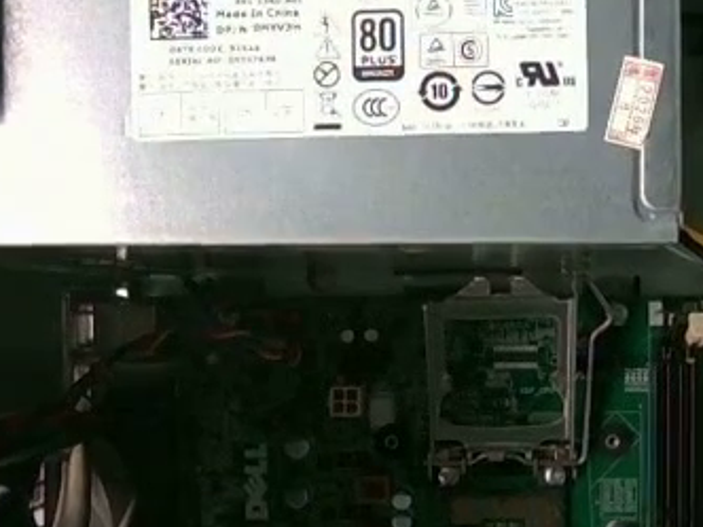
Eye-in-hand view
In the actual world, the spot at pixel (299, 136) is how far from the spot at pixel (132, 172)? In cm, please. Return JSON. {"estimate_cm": 2.9}
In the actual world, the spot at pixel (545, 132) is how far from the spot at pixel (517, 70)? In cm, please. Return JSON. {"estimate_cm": 1.1}
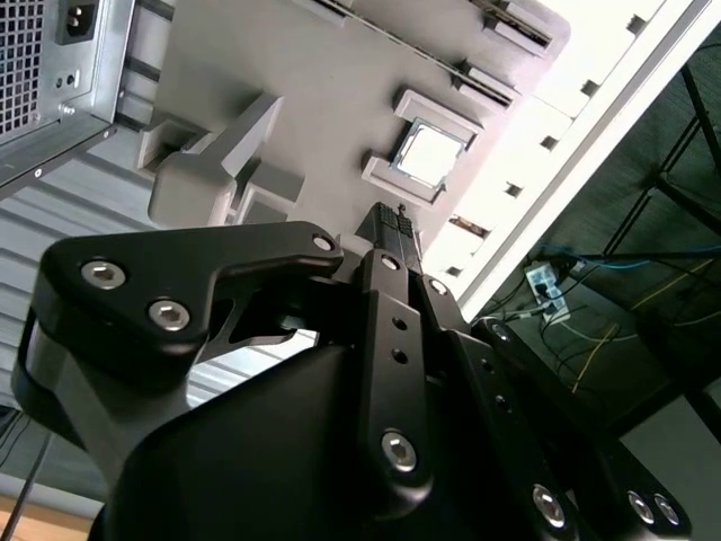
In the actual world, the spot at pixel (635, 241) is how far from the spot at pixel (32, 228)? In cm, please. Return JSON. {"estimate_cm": 137.9}
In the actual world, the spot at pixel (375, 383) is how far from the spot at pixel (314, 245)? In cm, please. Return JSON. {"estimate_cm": 4.8}
